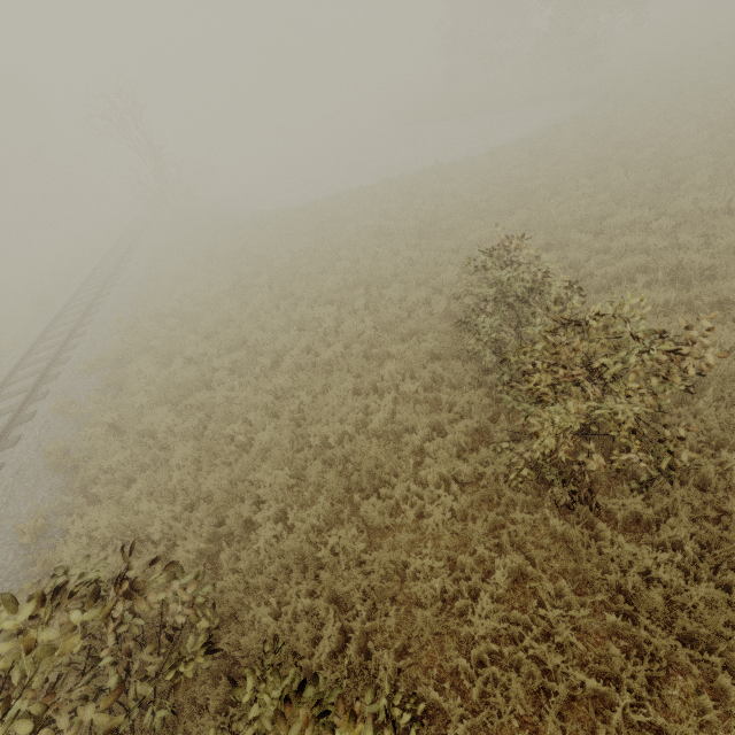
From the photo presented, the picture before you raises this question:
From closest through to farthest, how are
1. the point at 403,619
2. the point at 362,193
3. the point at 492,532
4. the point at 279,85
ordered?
1. the point at 403,619
2. the point at 492,532
3. the point at 362,193
4. the point at 279,85

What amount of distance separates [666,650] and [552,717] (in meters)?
1.31

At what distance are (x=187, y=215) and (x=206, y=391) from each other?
76.4ft

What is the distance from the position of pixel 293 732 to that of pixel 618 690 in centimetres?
359

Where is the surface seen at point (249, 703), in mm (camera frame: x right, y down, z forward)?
(-1082, 3087, 3377)

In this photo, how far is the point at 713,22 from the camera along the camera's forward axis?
30.6 metres

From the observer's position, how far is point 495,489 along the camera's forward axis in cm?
568

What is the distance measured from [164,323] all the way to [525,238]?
43.0 ft

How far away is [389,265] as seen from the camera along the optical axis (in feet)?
40.6

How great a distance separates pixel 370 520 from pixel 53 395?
10713 millimetres

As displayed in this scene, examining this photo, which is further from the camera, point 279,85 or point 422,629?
point 279,85

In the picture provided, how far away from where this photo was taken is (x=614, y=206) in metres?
11.1

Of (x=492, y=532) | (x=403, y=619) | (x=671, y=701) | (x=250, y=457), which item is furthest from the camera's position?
(x=250, y=457)

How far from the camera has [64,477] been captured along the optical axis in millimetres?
8242

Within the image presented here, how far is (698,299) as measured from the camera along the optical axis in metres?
7.49

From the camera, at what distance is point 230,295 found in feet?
45.2

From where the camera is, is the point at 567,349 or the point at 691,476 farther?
the point at 691,476

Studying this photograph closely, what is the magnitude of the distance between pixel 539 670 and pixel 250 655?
3.62 m

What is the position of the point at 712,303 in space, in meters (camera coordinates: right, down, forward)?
(6.86, -1.27, 7.30)

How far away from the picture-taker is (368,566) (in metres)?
4.89

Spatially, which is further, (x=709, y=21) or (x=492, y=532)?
(x=709, y=21)

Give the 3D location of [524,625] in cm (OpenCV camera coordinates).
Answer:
(189, 310, 443)
